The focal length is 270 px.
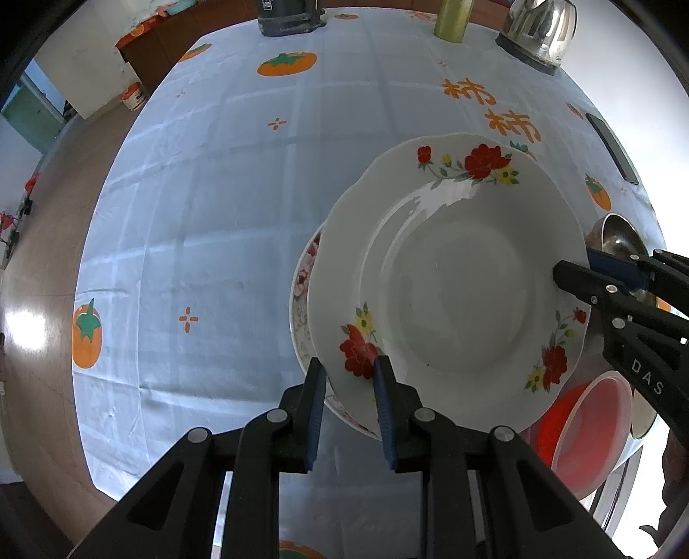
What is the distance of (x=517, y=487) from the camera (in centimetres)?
4.3

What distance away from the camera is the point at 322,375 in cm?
10.8

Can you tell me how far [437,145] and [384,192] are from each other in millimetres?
40

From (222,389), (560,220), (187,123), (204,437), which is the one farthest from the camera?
(187,123)

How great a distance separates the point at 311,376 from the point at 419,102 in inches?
12.15

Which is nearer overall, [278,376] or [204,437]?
[204,437]

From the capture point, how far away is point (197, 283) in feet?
0.66

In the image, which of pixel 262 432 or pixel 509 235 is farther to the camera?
pixel 509 235

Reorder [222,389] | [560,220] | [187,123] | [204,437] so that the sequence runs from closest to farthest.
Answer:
[204,437] < [560,220] < [222,389] < [187,123]

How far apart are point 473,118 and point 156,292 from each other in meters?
0.39

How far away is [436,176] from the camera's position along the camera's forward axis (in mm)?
125

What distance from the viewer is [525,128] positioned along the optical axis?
235mm

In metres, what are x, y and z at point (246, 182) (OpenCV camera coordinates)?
(-0.094, -0.107, 0.220)

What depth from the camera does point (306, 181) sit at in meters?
0.22

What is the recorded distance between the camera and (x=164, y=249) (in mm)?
209

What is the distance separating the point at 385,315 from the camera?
0.14 meters

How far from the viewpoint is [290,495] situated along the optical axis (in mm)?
163

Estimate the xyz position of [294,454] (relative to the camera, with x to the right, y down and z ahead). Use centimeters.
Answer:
(-1.5, 4.5, 6.5)

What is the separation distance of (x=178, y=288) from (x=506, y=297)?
0.835 ft

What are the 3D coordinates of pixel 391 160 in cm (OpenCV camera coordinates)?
(2.1, -6.6, 11.5)

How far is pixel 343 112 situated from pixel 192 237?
20.3 centimetres

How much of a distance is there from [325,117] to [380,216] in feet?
0.63

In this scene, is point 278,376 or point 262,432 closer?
point 262,432
